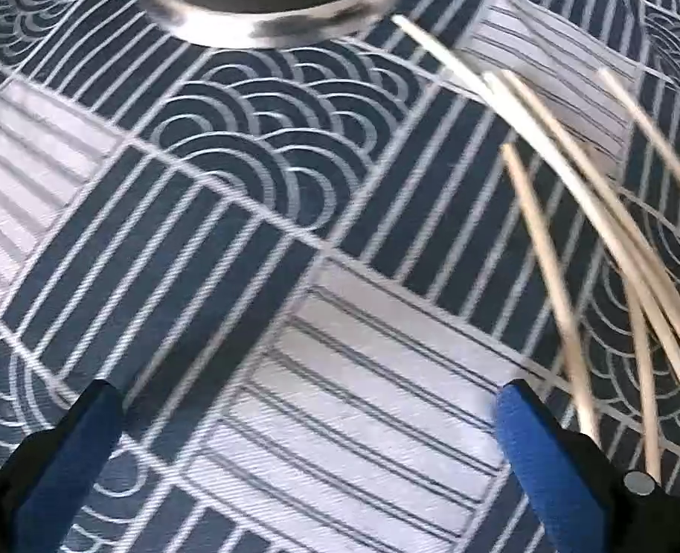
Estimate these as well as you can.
Estimate, in the real 3D scene, the distance from the spot at x=214, y=379 to the spot at x=312, y=30.
Answer: Approx. 12.2 centimeters
Identify whichever of the spot at x=208, y=477 and the spot at x=571, y=2 lies farther from the camera.
Answer: The spot at x=571, y=2
Say the depth of the spot at x=312, y=30.
Answer: Approx. 14.7 centimeters
Is the gap between the camera and the spot at x=386, y=350 smaller than 6 centimeters?
Answer: No
